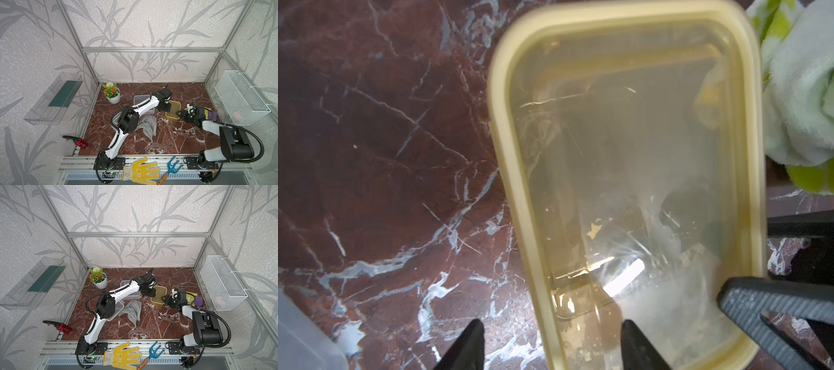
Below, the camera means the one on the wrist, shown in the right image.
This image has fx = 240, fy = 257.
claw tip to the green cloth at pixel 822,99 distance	20 centimetres
